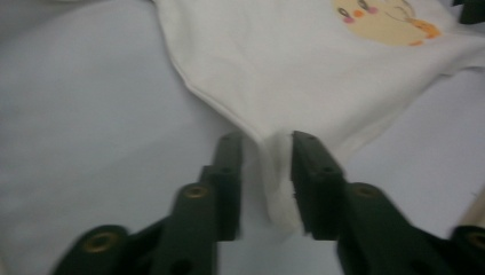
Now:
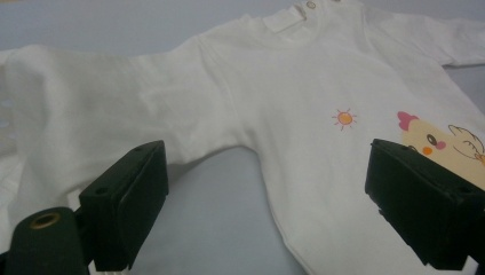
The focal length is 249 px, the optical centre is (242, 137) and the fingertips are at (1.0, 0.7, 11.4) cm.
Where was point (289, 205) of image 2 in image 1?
[194, 48]
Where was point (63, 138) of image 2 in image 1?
out of view
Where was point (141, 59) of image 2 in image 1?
out of view
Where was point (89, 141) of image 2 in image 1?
out of view
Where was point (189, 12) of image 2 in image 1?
out of view
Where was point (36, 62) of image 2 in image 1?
out of view
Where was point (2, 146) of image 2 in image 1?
out of view
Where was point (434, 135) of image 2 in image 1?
[365, 1]
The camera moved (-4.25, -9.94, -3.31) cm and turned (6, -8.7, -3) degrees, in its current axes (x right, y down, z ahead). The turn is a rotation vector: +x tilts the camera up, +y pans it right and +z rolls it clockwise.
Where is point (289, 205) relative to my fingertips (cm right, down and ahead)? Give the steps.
Match in image 1: (194, 48)
Lens distortion: small
Corrected for the turn = (194, 48) rotated by (-6, 8.7, 3) degrees = (237, 76)
Shift in y = 76 - 205 = -129 px
Pixels from centre = 76 - 137 = -61 px
Depth = (focal length × move down - pixels from centre × move ahead) / shift = (249 × (-9.94) - (-61) × (-3.31)) / (-129) = (-2475.06 - 201.91) / (-129) = -2676.97 / (-129) = 20.8 cm
Right of the camera = (x - centre x) × depth / focal length = (289 - 242) × 20.8 / 249 = 3.9 cm
Down from the camera = (y - centre y) × depth / focal length = (205 - 137) × 20.8 / 249 = 5.7 cm
From the fingertips = (right, down, depth) - fingertips = (3.9, 5.7, 20.8) - (1.0, 0.7, 11.4) = (2.9, 5.0, 9.4) cm
Would the fingertips close on that exact spot? no
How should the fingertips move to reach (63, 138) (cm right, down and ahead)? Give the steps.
Match in image 1: out of view, so can't triangulate
Depth by eye ≈ 12.3 cm
Right of the camera ≈ -9.0 cm
Down from the camera ≈ 0.0 cm
From the fingertips = (right, down, depth) - fingertips = (-9.0, 0.0, 12.3) - (1.0, 0.7, 11.4) = (-10.0, -0.7, 0.9) cm
Would the fingertips close on that exact spot? no
